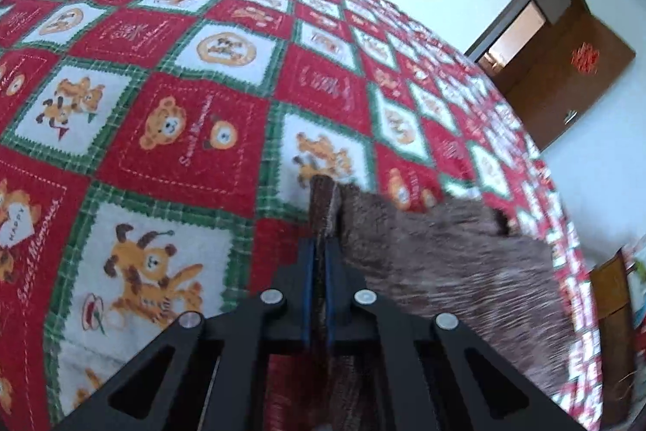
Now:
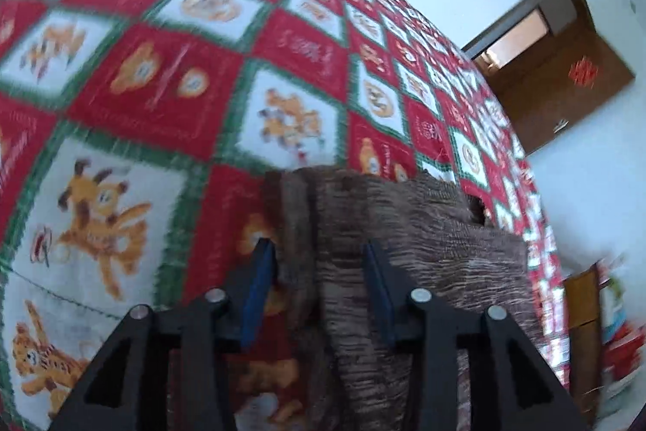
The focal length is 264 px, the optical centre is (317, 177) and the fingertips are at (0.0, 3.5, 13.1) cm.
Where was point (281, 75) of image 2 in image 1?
[307, 116]
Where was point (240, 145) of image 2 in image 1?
[279, 196]
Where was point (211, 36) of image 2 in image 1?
[233, 82]
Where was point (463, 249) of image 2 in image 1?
[493, 263]
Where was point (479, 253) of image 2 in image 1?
[508, 264]
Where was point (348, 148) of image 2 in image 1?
[378, 183]
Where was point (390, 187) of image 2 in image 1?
[419, 213]
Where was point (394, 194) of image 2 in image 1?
[423, 220]
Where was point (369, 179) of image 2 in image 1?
[399, 209]
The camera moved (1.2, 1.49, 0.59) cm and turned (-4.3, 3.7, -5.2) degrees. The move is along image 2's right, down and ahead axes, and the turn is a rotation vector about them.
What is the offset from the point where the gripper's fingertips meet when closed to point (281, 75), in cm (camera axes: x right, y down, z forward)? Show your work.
Match in image 1: (307, 116)
Lens distortion: too large to triangulate
Estimated depth: about 19.1 cm
Right of the camera: about -2.7 cm
Down from the camera: about -7.9 cm
From the fingertips = (right, down, depth) - fingertips = (-2.7, -7.9, 19.1) - (0.0, 3.5, 13.1) = (-2.7, -11.4, 6.0) cm
Between the fingers? no
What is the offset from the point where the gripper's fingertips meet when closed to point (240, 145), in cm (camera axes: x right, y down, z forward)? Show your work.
Match in image 1: (279, 196)
Lens distortion: small
Corrected for the turn = (279, 196) rotated by (4.3, -3.7, 5.2) degrees = (261, 172)
Disparity in y = 172 - 145 = 27 px
Pixels from centre = 172 - 177 = -5 px
Depth = (focal length * move down - pixels from centre * move ahead) / disparity = (264 * 1.49 - (-5) * 0.59) / 27 = (393.36 - (-2.95)) / 27 = 396.31 / 27 = 14.7 cm
Right of the camera: about -4.5 cm
Down from the camera: about -1.9 cm
From the fingertips = (right, down, depth) - fingertips = (-4.5, -1.9, 14.7) - (0.0, 3.5, 13.1) = (-4.5, -5.4, 1.6) cm
Between the fingers? no
